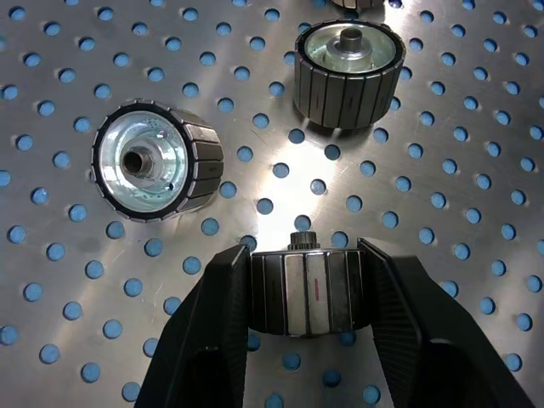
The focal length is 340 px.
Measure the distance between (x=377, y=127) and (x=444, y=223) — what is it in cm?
4.8

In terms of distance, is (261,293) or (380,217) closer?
(261,293)

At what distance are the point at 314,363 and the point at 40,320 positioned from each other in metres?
0.099

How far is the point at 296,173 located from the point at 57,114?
101 mm

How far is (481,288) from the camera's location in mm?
130

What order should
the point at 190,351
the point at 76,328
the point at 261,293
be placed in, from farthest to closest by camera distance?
1. the point at 76,328
2. the point at 261,293
3. the point at 190,351

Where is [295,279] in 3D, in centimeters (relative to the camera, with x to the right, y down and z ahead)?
(0.6, 2.0, 8.9)

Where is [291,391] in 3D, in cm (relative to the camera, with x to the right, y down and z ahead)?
(0.7, 6.4, 11.5)

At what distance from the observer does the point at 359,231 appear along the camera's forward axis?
132 mm

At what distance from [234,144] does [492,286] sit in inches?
4.61

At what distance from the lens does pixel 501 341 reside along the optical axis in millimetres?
126

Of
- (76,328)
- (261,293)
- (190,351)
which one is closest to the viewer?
(190,351)

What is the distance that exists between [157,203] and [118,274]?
0.034 m

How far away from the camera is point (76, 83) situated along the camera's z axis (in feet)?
0.460

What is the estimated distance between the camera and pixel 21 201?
12.7 centimetres

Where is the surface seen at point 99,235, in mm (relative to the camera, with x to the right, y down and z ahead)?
(-66, 11, 127)

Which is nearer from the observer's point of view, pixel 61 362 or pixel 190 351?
pixel 190 351

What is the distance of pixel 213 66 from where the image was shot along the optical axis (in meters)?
0.146

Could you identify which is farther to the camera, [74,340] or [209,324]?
[74,340]

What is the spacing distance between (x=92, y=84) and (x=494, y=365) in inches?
6.42

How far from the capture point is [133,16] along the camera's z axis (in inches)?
5.85

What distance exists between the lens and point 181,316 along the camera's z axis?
7.8cm

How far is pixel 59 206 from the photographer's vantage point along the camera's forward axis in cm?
12.8
